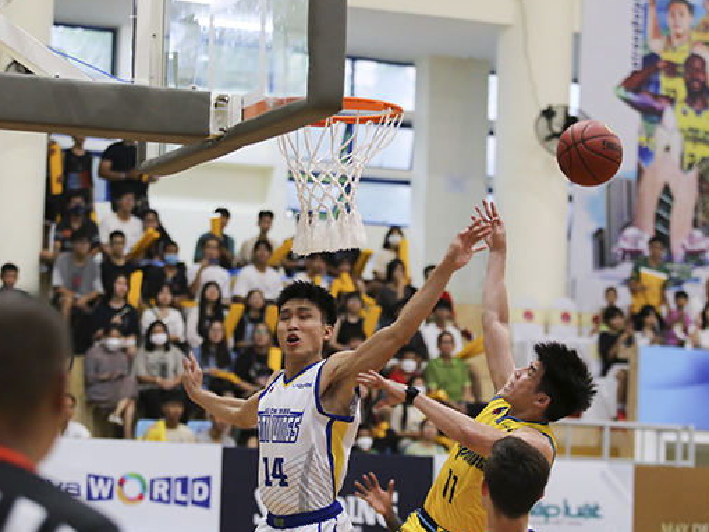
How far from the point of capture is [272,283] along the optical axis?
1191 centimetres

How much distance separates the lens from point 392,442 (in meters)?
10.6

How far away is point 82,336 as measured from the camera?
1069 centimetres

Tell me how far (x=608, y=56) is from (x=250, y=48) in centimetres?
1095

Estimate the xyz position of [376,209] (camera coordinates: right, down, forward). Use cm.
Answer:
(37, -94, 1775)

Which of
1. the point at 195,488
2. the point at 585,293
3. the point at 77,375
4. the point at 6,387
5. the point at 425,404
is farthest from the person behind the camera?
the point at 585,293

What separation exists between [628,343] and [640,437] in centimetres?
130

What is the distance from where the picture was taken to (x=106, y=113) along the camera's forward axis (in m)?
4.39

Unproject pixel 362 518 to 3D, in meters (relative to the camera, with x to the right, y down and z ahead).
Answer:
(0.08, 2.29, 9.69)

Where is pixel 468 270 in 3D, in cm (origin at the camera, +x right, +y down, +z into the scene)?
(183, 8, 1711)

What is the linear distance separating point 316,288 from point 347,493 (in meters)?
4.63

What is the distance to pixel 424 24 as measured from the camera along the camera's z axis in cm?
1541

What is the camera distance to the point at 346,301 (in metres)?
11.6

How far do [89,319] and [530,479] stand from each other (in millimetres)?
7886

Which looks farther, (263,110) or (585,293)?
(585,293)

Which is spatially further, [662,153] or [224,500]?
[662,153]

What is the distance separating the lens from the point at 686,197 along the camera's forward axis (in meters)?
15.2

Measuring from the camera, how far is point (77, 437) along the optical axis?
9.33 meters

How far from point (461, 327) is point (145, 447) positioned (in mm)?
5098

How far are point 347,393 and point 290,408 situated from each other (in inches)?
11.4

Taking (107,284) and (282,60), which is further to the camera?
(107,284)

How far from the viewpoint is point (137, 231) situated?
39.8 ft

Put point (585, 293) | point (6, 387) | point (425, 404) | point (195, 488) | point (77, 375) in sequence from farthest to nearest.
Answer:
point (585, 293)
point (77, 375)
point (195, 488)
point (425, 404)
point (6, 387)
